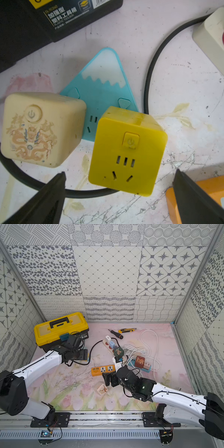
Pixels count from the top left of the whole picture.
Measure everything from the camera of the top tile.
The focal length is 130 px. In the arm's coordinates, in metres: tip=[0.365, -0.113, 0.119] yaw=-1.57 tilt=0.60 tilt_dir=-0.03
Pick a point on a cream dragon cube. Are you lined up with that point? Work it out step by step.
Cream dragon cube: at (41, 130)
Spot straight below the gripper: (120, 173)
Offset right in the image ~ -0.067 m
Offset up in the image ~ 0.035 m
Image right, in the arm's axes = (cos(yaw), sin(yaw)) = (cos(-1.57), sin(-1.57)) = (0.001, -1.000)
Image up, in the arm's axes = (-sin(yaw), cos(yaw)) = (1.000, 0.001)
Move = offset right * image right + offset up * image up = -0.067 * (0.001, -1.000) + 0.035 * (1.000, 0.001) = (0.035, 0.067) m
Target = tip + move = (0.365, -0.113) + (0.035, 0.067) = (0.400, -0.046) m
Distance to move = sqrt(0.035**2 + 0.067**2) = 0.076 m
Lined up (within 0.02 m)? 0.076 >= 0.02, so no
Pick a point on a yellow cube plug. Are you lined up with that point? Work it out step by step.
Yellow cube plug: at (127, 151)
Spot straight below the gripper: (120, 173)
Offset right in the image ~ 0.006 m
Offset up in the image ~ 0.018 m
Image right, in the arm's axes = (cos(yaw), sin(yaw)) = (cos(-1.57), sin(-1.57)) = (0.001, -1.000)
Image up, in the arm's axes = (-sin(yaw), cos(yaw)) = (1.000, 0.001)
Move = offset right * image right + offset up * image up = 0.006 * (0.001, -1.000) + 0.018 * (1.000, 0.001) = (0.018, -0.006) m
Target = tip + move = (0.365, -0.113) + (0.018, -0.006) = (0.383, -0.119) m
Distance to move = sqrt(0.018**2 + (-0.006)**2) = 0.019 m
Lined up (within 0.02 m)? 0.019 < 0.02, so yes
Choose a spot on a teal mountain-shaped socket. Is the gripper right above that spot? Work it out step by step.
Teal mountain-shaped socket: at (104, 77)
Spot straight below the gripper: (120, 173)
Offset right in the image ~ -0.019 m
Offset up in the image ~ 0.095 m
Image right, in the arm's axes = (cos(yaw), sin(yaw)) = (cos(-1.57), sin(-1.57)) = (0.001, -1.000)
Image up, in the arm's axes = (-sin(yaw), cos(yaw)) = (1.000, 0.001)
Move = offset right * image right + offset up * image up = -0.019 * (0.001, -1.000) + 0.095 * (1.000, 0.001) = (0.095, 0.019) m
Target = tip + move = (0.365, -0.113) + (0.095, 0.019) = (0.460, -0.094) m
Distance to move = sqrt(0.095**2 + 0.019**2) = 0.097 m
Lined up (within 0.02 m)? 0.097 >= 0.02, so no
